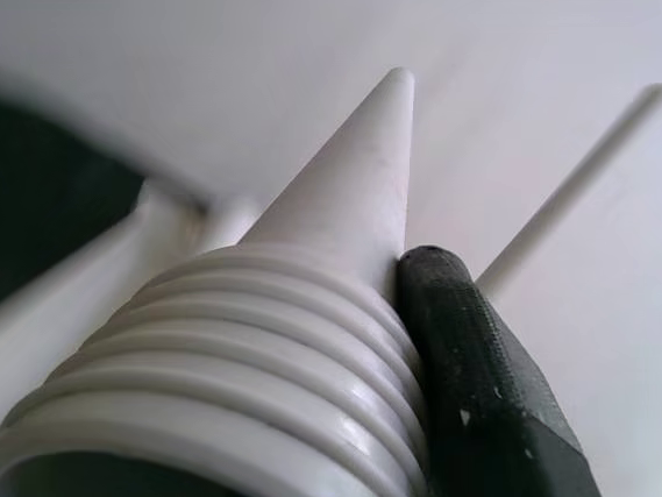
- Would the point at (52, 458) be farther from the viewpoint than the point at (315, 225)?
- Nope
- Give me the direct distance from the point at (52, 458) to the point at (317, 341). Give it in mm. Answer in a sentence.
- The distance from the point at (52, 458) to the point at (317, 341) is 39 mm.
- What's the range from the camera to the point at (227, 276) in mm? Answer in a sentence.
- In camera coordinates, the point at (227, 276) has a depth of 63 mm.
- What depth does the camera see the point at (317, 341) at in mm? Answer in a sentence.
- In camera coordinates, the point at (317, 341) has a depth of 57 mm.
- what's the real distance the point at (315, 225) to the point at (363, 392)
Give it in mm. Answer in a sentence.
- Taking depth into account, the point at (315, 225) and the point at (363, 392) are 36 mm apart.
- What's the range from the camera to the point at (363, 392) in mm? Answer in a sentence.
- The point at (363, 392) lies at roughly 56 mm from the camera.
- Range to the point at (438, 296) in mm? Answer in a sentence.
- The point at (438, 296) is at a depth of 72 mm.
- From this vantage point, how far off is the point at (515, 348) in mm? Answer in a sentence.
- The z-distance from the camera to the point at (515, 348) is 66 mm.
